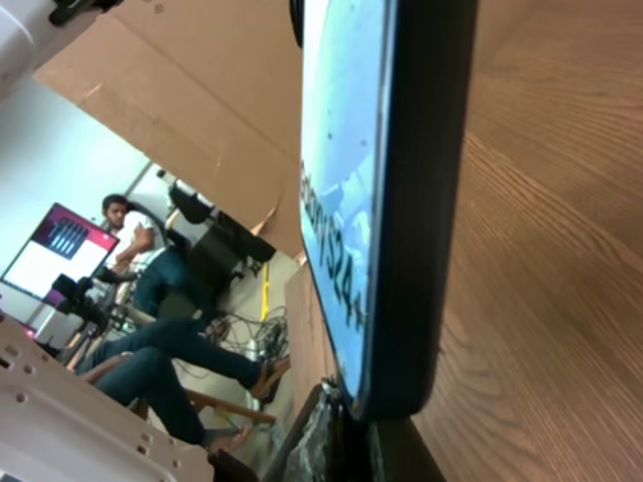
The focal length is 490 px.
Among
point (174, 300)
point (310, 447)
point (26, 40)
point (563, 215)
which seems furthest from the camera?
point (174, 300)

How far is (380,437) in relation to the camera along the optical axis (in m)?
0.070

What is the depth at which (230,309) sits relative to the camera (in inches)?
144.67

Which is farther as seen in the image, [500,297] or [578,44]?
[578,44]

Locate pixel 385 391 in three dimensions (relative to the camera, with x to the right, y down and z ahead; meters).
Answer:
(0.008, 0.018, 0.058)

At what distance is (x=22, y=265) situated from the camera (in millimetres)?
2763

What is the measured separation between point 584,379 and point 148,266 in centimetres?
345.8

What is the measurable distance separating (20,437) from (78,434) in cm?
3.6

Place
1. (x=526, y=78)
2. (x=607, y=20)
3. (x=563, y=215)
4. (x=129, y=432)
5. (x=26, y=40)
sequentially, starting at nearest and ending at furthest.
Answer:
(x=26, y=40), (x=129, y=432), (x=563, y=215), (x=607, y=20), (x=526, y=78)

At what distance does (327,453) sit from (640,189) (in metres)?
0.454

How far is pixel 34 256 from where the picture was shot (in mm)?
2766

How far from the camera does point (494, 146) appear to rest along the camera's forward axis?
64.3 cm

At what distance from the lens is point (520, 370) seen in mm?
411

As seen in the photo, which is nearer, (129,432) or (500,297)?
(129,432)

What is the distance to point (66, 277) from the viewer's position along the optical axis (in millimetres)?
2771

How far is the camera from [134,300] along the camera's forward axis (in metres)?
3.352

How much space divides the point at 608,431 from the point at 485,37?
692 millimetres

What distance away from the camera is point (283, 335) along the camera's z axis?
2.789m

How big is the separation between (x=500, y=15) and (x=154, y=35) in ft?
1.838

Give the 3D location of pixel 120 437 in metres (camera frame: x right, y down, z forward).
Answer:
(-0.155, 0.152, 0.403)

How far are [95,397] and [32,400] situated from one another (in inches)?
1.71

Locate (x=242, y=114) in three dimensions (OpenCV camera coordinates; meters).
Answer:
(-0.127, -0.208, 0.823)

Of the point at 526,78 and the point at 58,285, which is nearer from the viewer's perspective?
the point at 526,78
